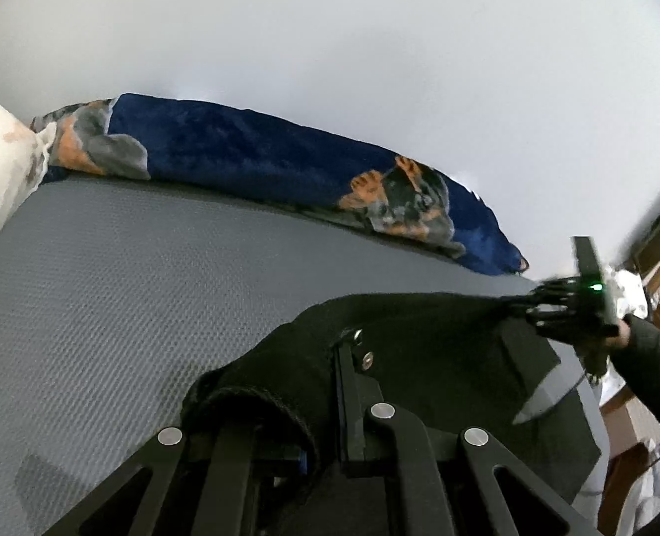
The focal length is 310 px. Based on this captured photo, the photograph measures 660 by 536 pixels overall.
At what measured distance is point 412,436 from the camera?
0.218 feet

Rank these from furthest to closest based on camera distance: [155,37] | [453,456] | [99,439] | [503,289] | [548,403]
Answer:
[503,289] > [548,403] > [155,37] > [99,439] > [453,456]

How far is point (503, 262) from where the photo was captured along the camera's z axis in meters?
0.636

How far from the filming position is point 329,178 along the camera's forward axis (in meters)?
0.382

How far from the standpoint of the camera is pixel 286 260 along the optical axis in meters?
0.354

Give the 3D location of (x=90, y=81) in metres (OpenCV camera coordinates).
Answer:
(-0.329, -0.263, 0.265)

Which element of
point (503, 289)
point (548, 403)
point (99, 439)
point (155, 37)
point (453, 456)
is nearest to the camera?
point (453, 456)

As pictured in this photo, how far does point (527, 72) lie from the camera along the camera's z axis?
39.4cm

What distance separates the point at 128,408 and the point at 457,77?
23.54 inches

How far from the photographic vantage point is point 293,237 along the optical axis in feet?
1.267

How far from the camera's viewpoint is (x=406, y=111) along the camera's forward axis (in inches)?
17.27

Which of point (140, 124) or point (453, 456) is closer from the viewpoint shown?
point (453, 456)

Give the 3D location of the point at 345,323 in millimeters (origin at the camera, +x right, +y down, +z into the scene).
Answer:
(8, 27, 149)

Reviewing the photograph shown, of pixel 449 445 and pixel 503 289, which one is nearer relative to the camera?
pixel 449 445

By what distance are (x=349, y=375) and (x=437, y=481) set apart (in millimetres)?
52

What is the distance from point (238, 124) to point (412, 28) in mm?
294

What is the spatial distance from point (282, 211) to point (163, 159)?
17.7cm

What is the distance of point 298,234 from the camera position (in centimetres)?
39.5

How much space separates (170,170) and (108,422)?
0.889 ft

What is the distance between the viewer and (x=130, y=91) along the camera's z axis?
0.303 meters

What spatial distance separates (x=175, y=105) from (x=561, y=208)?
97.4 cm

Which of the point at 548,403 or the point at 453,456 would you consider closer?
the point at 453,456

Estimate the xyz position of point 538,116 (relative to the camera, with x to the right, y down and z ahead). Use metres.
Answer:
(0.437, -0.315, 0.470)
